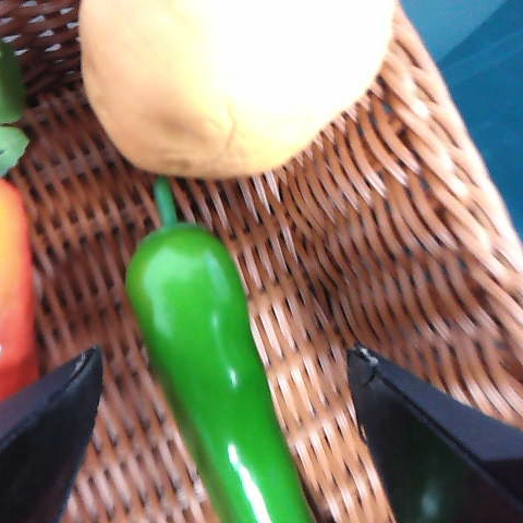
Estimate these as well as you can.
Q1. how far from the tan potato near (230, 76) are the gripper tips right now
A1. Roughly 7.2 cm.

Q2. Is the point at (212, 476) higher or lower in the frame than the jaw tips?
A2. Lower.

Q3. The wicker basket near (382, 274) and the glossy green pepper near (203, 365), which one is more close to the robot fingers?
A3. The glossy green pepper.

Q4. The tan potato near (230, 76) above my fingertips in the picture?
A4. Yes.

